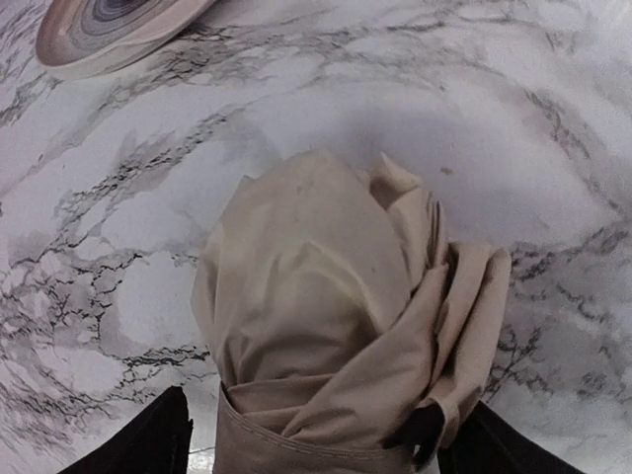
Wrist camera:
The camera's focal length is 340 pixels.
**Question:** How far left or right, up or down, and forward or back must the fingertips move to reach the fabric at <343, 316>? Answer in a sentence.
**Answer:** 0.6 cm to the right, 4.0 cm up and 0.4 cm back to get there.

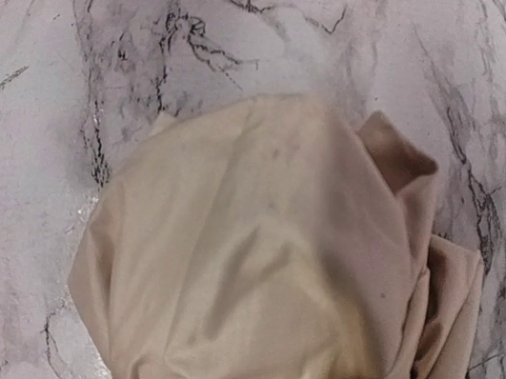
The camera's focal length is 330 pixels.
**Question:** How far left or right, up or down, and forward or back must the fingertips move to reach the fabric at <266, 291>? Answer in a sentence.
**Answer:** 0.4 cm to the right, 4.7 cm up and 1.3 cm back to get there.

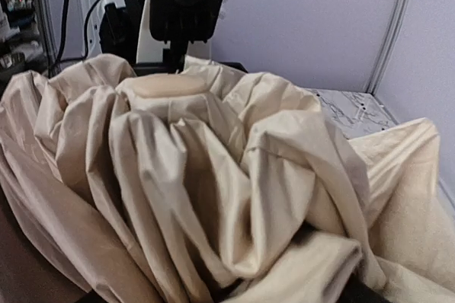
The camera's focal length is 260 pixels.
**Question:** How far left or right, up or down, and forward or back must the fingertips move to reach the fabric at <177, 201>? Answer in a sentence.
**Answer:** 1.3 cm to the left, 4.2 cm up and 1.3 cm back to get there.

